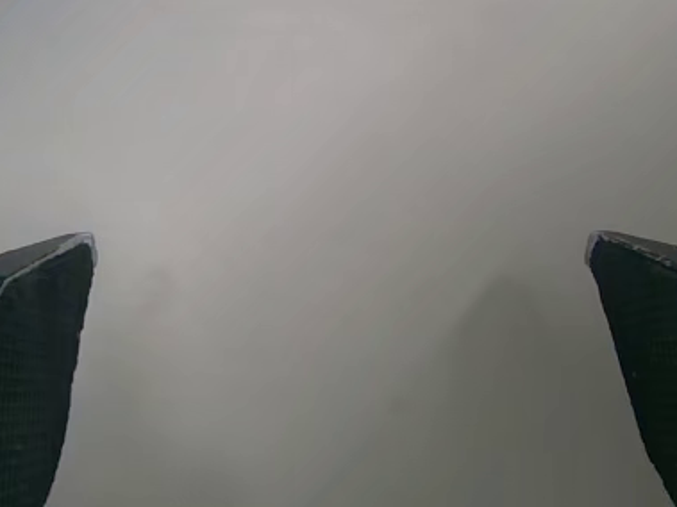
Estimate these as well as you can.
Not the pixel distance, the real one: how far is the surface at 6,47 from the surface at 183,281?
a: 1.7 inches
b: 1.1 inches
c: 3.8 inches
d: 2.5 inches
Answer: d
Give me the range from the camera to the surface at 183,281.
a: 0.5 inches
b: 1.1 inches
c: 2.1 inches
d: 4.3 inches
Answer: d
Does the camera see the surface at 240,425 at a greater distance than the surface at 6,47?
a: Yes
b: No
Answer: b
